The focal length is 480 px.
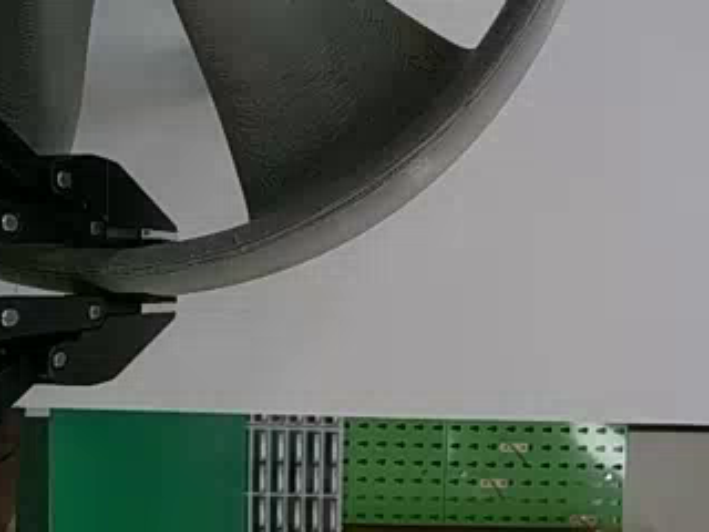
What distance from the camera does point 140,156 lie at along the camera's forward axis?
1.289ft

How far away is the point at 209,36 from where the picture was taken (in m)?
0.146

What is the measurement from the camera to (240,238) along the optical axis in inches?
5.00

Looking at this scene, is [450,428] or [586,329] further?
[450,428]

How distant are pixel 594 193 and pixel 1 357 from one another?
1.320 feet

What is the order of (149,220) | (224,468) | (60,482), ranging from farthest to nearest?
(224,468)
(60,482)
(149,220)

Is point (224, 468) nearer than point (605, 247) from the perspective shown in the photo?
No

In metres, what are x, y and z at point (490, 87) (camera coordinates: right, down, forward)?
(0.036, -0.046, 0.124)

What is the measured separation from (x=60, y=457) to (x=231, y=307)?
20.8 centimetres

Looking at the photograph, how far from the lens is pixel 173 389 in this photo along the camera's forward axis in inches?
15.71

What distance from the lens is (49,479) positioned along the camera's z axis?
40.6 cm

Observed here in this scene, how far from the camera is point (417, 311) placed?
39.3 centimetres

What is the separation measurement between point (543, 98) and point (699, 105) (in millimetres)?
130

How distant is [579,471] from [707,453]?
424mm

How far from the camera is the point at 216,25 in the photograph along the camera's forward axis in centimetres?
14.6

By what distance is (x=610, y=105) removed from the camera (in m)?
0.385

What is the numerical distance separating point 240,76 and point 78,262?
0.237ft

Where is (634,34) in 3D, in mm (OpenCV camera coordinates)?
(230, -190, 383)

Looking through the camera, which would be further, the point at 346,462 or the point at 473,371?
the point at 346,462

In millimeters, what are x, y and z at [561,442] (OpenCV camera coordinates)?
(554, 471, 1252)

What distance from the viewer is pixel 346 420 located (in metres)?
1.258

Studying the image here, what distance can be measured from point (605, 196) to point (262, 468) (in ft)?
3.243

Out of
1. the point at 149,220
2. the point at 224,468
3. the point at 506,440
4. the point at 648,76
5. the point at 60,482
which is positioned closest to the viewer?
the point at 149,220
